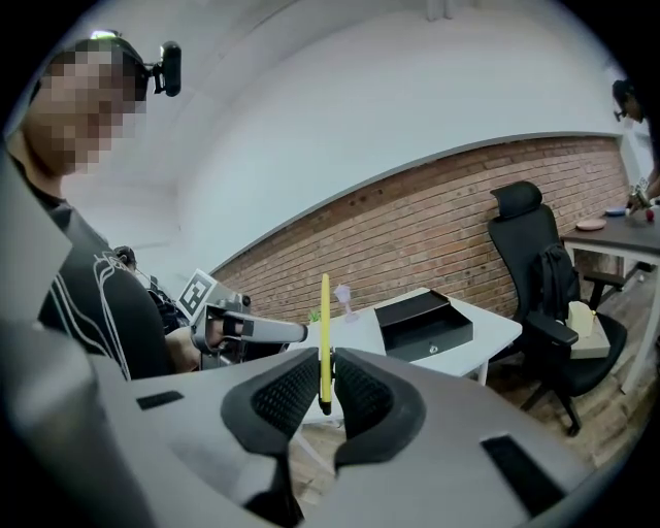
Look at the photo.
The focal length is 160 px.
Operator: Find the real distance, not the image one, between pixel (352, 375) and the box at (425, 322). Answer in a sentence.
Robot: Between pixel (352, 375) and the box at (425, 322), the distance is 467 mm.
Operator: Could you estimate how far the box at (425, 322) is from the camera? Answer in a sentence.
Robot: The box at (425, 322) lies at roughly 437 mm from the camera.
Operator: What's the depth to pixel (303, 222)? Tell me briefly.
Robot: The depth at pixel (303, 222) is 1102 mm.
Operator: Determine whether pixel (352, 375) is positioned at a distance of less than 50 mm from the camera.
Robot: No.
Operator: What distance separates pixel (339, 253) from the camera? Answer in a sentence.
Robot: Seen from the camera, pixel (339, 253) lies at a depth of 1045 mm.
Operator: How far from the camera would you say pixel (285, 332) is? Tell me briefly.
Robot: The z-distance from the camera to pixel (285, 332) is 169 mm.
